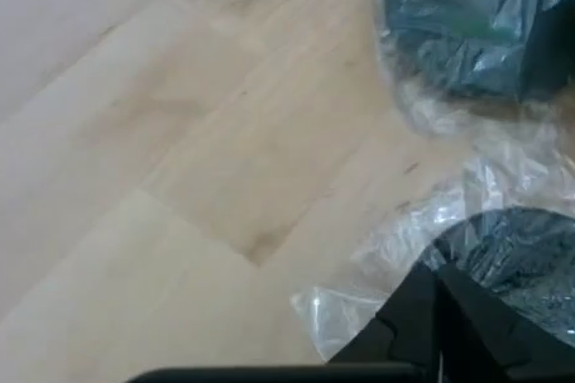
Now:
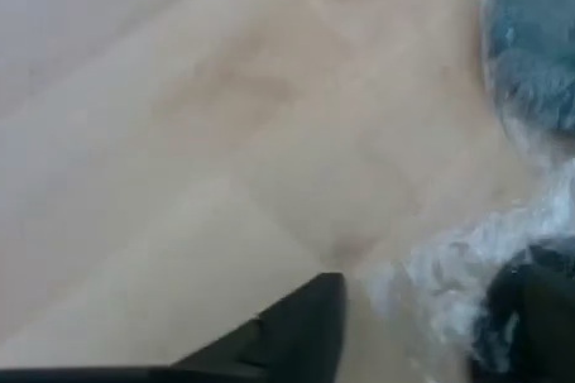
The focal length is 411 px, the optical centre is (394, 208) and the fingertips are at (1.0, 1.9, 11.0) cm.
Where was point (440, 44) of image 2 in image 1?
[341, 41]
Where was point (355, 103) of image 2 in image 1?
[261, 107]
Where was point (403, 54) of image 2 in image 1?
[305, 56]
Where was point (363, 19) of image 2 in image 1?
[264, 30]
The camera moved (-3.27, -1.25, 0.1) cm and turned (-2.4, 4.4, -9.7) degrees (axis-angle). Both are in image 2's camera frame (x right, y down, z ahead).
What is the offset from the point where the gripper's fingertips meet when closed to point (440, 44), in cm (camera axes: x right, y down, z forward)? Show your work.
Match in image 1: (341, 41)
Lens distortion: small
With the camera's turn undone = (341, 41) rotated by (2.4, -4.4, 9.7) degrees = (339, 9)
Parallax in x = 339 - 440 = -101 px
Pixels from centre = 339 - 394 = -55 px
Depth = (focal length · move right - pixels from centre · move ahead) / parallax = (411 · (-3.27) - (-55) · 0.1) / (-101) = (-1343.97 - (-5.5)) / (-101) = -1338.47 / (-101) = 13.3 cm
Right of the camera = (x - centre x) · depth / focal length = (440 - 394) · 13.3 / 411 = 1.5 cm
Down from the camera = (y - centre y) · depth / focal length = (44 - 208) · 13.3 / 411 = -5.3 cm
From the fingertips = (right, down, depth) - fingertips = (1.5, -5.3, 13.3) - (1.0, 1.9, 11.0) = (0.5, -7.2, 2.3) cm
Between the fingers? no
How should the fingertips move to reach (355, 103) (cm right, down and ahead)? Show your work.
Match in image 1: (261, 107)
Lens distortion: small
With the camera's turn undone = (261, 107) rotated by (2.4, -4.4, 9.7) degrees = (245, 61)
Parallax in x = 245 - 355 = -110 px
Pixels from centre = 245 - 394 = -149 px
Depth = (focal length · move right - pixels from centre · move ahead) / parallax = (411 · (-3.27) - (-149) · 0.1) / (-110) = (-1343.97 - (-14.9)) / (-110) = -1329.07 / (-110) = 12.1 cm
Right of the camera = (x - centre x) · depth / focal length = (355 - 394) · 12.1 / 411 = -1.1 cm
Down from the camera = (y - centre y) · depth / focal length = (103 - 208) · 12.1 / 411 = -3.1 cm
From the fingertips = (right, down, depth) - fingertips = (-1.1, -3.1, 12.1) - (1.0, 1.9, 11.0) = (-2.1, -5.0, 1.1) cm
Between the fingers? no
